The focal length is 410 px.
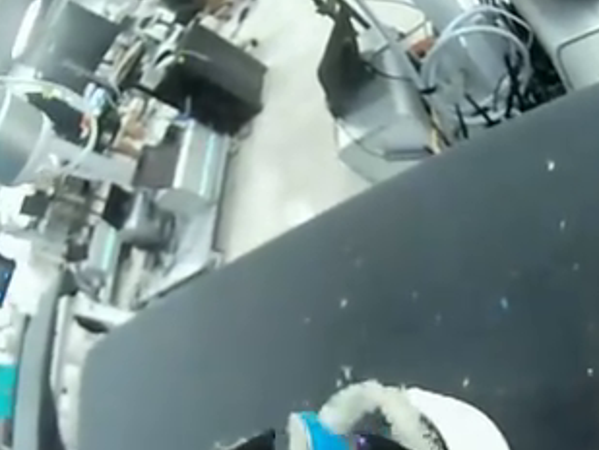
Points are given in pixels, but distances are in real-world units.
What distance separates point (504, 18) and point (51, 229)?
3.77 metres

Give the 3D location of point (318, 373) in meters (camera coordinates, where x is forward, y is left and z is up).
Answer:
(0.212, -0.010, -0.080)

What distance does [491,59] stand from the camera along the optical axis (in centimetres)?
84.3

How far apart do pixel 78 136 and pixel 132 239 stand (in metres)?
0.73

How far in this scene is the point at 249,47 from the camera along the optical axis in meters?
2.73

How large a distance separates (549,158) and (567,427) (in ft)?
0.38

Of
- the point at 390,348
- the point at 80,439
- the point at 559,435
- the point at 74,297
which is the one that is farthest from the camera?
the point at 74,297

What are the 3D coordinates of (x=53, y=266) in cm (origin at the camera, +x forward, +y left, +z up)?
(335.8, 231.5, -30.4)

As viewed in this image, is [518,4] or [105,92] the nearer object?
[518,4]

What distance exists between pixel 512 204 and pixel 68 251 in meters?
3.78

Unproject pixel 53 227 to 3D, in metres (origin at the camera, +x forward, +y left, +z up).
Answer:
(3.332, 2.278, 0.057)

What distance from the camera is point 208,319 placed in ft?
1.06

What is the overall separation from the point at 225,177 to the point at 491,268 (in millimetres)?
2018

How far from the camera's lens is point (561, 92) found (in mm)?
795

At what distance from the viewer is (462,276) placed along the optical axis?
173 mm

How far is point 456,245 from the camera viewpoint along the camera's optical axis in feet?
0.59

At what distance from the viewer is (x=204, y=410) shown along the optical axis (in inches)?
11.02

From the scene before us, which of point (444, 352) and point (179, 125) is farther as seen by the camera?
point (179, 125)

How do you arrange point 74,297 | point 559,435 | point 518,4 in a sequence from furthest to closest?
point 74,297, point 518,4, point 559,435

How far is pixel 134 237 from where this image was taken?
222.5 cm

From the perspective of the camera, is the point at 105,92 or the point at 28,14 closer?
the point at 105,92

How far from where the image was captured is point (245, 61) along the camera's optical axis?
222.3 centimetres

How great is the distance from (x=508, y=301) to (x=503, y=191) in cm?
5.2
